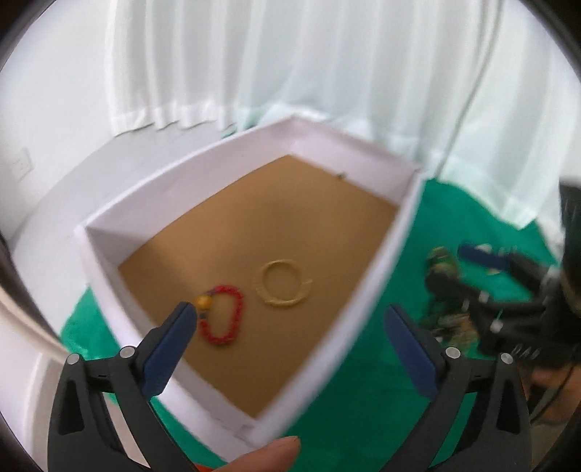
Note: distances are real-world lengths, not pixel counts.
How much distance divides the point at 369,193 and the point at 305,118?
0.213 metres

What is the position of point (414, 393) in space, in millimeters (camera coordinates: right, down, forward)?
(151, 183, 188)

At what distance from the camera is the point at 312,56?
447 mm

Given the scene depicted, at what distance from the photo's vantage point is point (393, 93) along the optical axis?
43.5 cm

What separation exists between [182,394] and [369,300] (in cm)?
16.3

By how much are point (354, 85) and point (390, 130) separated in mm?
157

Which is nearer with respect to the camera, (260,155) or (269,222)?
(269,222)

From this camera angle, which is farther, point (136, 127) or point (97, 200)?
point (136, 127)

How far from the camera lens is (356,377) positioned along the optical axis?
205mm

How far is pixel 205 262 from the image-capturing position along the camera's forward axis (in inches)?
11.68

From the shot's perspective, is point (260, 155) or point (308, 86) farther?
point (308, 86)

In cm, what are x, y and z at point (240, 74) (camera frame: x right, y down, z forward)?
(-13.9, -48.5, 51.5)

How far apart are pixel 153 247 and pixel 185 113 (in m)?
0.557

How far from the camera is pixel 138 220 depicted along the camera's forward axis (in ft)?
0.865

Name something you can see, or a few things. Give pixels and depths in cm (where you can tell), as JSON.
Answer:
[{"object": "green cloth", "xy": [364, 392], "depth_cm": 19.2}, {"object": "white box", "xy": [366, 312]}, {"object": "gold bangle", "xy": [280, 286]}, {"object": "red bead bracelet", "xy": [225, 317]}]

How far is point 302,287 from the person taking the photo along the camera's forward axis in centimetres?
28.5

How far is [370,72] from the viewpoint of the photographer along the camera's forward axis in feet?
1.423

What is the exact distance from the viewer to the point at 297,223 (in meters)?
0.364
